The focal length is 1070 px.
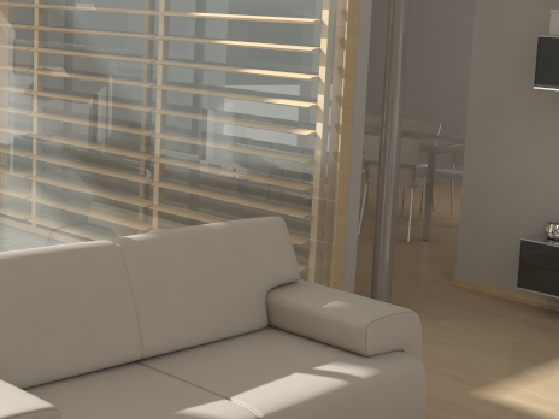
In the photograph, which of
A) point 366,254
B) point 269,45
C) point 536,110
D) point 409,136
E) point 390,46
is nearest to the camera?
point 269,45

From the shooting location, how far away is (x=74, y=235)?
15.5ft

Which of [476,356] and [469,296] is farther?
[469,296]

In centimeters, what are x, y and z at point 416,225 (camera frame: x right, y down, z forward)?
(116, 14, 904)

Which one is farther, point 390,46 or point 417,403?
point 390,46

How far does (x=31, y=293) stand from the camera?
3578 millimetres

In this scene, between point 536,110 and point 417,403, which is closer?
point 417,403

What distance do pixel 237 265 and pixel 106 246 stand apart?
23.5 inches

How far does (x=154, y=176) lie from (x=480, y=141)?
8.56 feet

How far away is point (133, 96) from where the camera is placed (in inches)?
190

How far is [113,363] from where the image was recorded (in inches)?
148

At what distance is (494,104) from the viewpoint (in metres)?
6.69

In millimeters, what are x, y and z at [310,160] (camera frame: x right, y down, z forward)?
(167, -264, 5754)

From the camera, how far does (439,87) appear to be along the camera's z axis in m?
11.6

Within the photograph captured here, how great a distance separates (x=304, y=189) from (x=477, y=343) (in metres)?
1.25

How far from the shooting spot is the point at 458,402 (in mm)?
4812

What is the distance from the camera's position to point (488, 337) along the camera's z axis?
19.2 feet

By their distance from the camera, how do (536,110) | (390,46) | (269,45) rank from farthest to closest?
(536,110)
(390,46)
(269,45)

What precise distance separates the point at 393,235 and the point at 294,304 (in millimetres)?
2150

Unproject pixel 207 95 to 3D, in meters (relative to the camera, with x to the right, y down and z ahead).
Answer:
(-0.34, -0.55, 5.15)

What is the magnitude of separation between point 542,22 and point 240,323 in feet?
10.6

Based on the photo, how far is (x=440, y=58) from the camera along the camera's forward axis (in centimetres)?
1153

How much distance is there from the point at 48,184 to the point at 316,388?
1.59 metres
